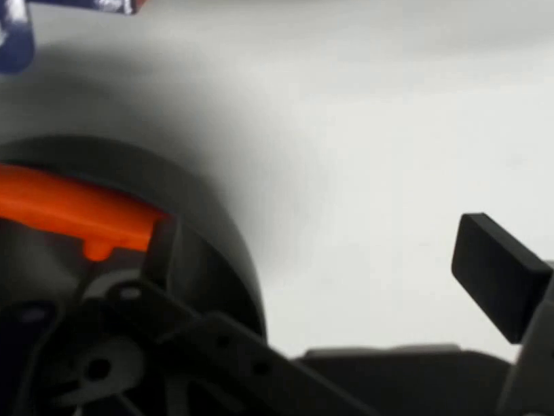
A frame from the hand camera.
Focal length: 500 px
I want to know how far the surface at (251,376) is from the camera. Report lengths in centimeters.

7.9 cm.

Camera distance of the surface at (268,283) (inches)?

12.5 in.

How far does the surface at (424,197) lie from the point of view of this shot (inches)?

10.7 in.

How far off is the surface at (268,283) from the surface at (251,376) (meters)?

0.239 m.

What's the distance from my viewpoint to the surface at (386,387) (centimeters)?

8.6 cm.

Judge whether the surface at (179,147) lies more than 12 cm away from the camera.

Yes.

